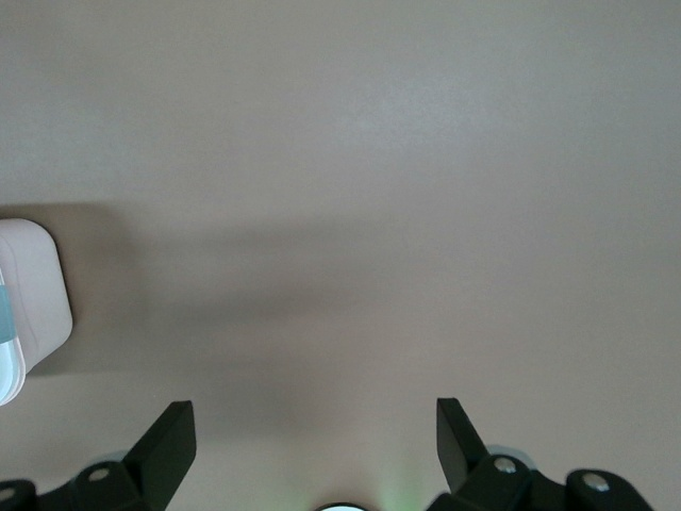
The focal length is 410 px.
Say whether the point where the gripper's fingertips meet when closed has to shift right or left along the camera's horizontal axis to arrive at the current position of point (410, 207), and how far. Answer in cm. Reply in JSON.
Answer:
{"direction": "right", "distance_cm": 10.2}

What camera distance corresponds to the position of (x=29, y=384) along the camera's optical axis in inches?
25.00

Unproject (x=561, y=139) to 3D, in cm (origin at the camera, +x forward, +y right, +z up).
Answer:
(53.7, 28.7, 15.4)

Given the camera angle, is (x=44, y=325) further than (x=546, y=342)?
No

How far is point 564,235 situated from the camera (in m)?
0.57

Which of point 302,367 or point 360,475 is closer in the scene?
point 302,367

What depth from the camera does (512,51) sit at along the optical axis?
0.51 metres

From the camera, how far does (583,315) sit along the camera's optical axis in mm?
592

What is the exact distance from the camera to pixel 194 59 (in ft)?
1.72

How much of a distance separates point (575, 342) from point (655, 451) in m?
0.24

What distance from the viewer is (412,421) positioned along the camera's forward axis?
639 mm

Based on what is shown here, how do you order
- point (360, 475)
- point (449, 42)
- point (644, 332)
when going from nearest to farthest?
point (449, 42), point (644, 332), point (360, 475)

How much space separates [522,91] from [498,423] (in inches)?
19.07

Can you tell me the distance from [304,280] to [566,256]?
0.37m

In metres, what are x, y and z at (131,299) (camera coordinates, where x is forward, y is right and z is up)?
(0.601, -0.311, -0.062)

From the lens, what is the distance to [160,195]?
0.57 meters

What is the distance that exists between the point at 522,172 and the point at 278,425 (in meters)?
0.52

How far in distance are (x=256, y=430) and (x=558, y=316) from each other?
0.49 m

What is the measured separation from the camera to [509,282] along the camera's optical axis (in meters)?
0.58

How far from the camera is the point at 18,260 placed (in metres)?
0.49

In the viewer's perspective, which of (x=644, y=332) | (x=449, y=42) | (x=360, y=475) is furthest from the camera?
(x=360, y=475)

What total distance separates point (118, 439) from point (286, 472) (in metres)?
0.28

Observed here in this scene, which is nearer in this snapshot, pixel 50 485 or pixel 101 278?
pixel 101 278

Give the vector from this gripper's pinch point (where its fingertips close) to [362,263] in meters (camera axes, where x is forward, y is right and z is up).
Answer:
(0.419, 0.038, 0.051)

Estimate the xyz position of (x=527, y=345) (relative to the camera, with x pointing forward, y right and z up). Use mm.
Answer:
(605, 272, -130)

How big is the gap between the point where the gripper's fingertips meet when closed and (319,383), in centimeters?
48.3

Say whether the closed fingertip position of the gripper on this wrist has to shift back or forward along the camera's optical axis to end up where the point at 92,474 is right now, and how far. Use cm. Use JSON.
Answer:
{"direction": "back", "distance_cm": 6.1}
